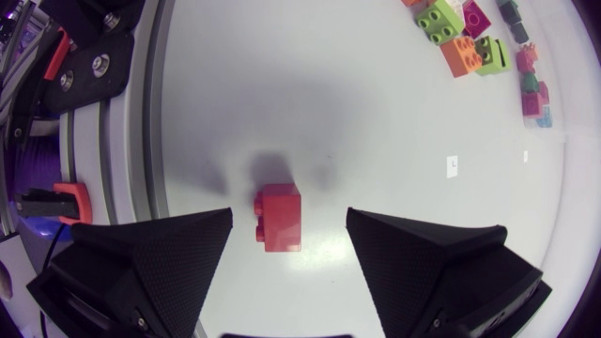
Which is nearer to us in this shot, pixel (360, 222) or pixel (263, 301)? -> pixel (360, 222)
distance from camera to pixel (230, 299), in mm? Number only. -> 137
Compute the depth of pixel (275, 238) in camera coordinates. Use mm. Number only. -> 105
